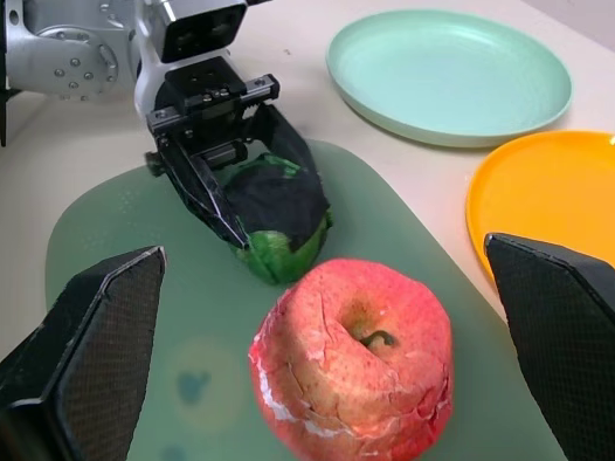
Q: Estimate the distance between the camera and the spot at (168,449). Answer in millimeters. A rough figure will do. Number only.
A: 189
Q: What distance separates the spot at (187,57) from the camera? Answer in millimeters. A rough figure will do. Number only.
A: 233
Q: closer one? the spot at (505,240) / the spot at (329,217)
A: spot at (505,240)
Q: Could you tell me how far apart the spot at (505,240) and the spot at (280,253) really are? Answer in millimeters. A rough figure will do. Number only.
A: 130
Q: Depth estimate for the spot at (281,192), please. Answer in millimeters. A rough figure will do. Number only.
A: 220
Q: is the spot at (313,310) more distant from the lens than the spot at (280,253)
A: nope
